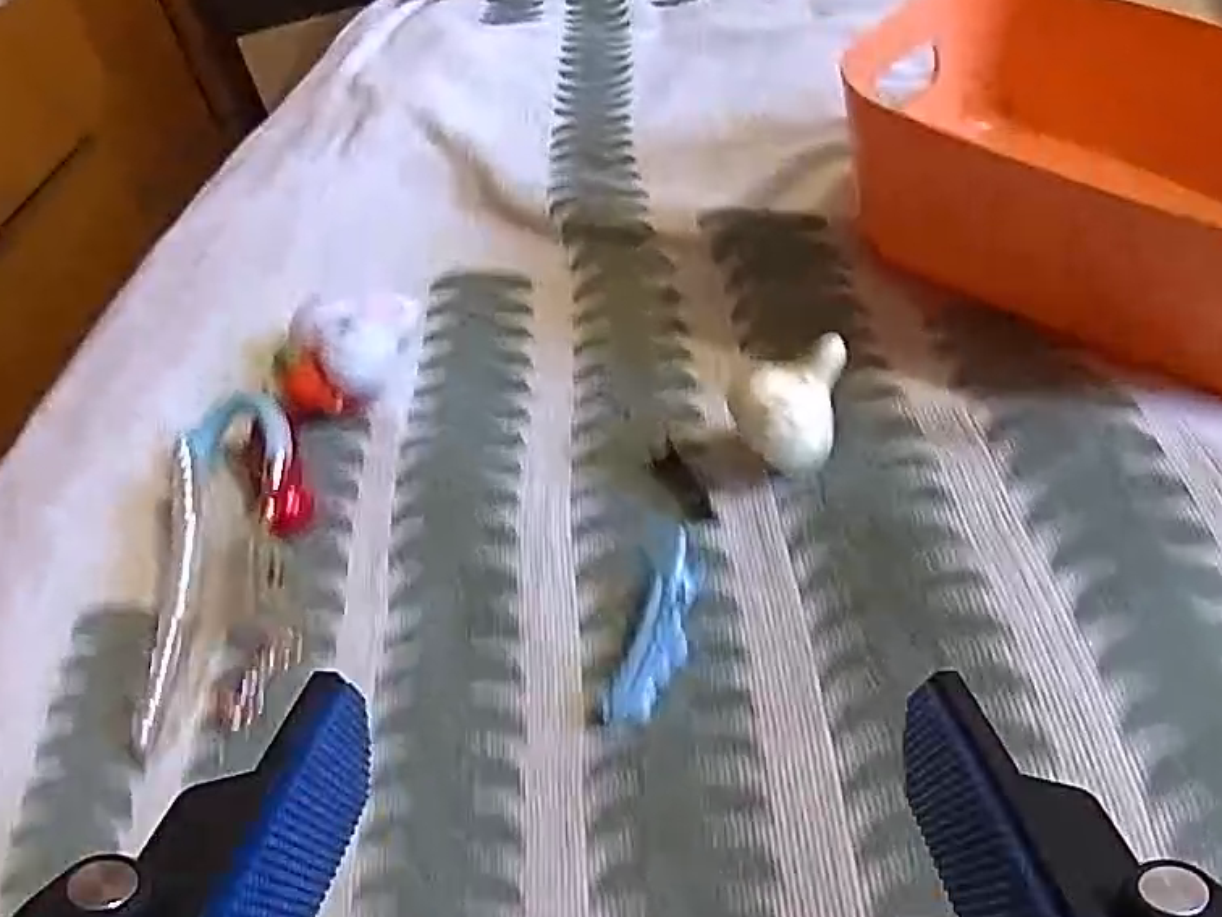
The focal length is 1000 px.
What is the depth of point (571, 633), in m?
0.275
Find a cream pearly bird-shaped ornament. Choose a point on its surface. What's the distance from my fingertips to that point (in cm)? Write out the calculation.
Where the fingertips would meet: at (639, 712), depth ≈ 12.9 cm
Cream pearly bird-shaped ornament: at (776, 401), depth ≈ 27.9 cm
Ahead = object depth - fingertip depth = 27.9 - 12.9 = 15.0 cm
Right of the fingertips ≈ 4.0 cm
Down from the fingertips ≈ -4.6 cm
Straight-line distance = sqrt(ahead^2 + right^2 + down^2) = sqrt(15.0^2 + 4.0^2 + (-4.6)^2) = 16.2 cm
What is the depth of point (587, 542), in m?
0.298
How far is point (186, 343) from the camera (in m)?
0.425
